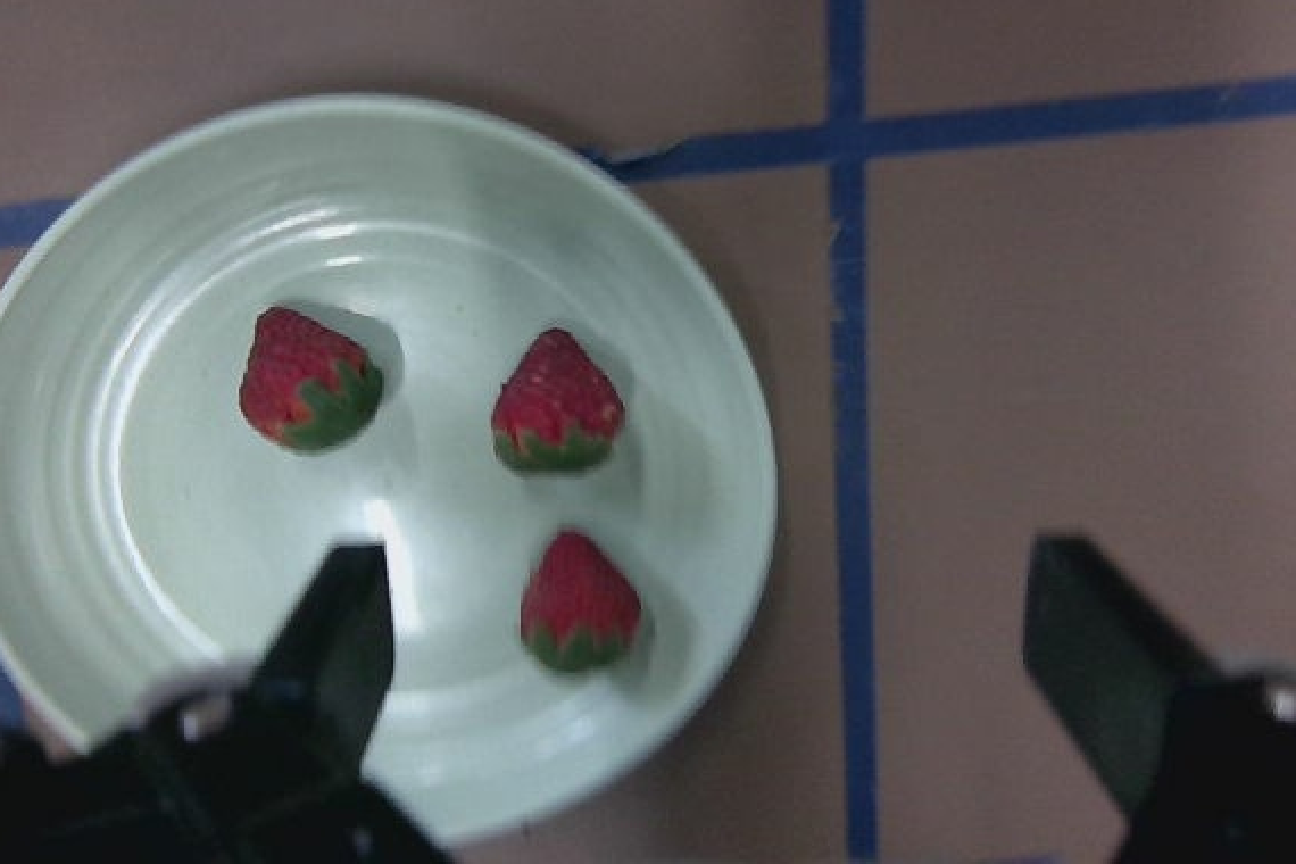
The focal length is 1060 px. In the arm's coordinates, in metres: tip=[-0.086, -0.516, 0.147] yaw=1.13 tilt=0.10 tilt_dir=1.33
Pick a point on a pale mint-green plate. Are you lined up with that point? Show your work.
Pale mint-green plate: at (139, 540)
Going straight down, the gripper lands at: (642, 383)
Error right in the picture ~ -0.130 m
Error up in the picture ~ -0.038 m
Picture right, in the arm's axes = (cos(yaw), sin(yaw)) = (cos(1.13), sin(1.13)) = (0.427, 0.904)
Picture up, in the arm's axes = (-sin(yaw), cos(yaw)) = (-0.904, 0.427)
Move = error right * picture right + error up * picture up = -0.130 * (0.427, 0.904) + (-0.038) * (-0.904, 0.427) = (-0.021, -0.134) m
Goal = tip + move = (-0.086, -0.516) + (-0.021, -0.134) = (-0.107, -0.650) m
Length of the move = sqrt((-0.021)**2 + (-0.134)**2) = 0.136 m
Lined up (within 0.02 m)? 0.136 >= 0.02, so no
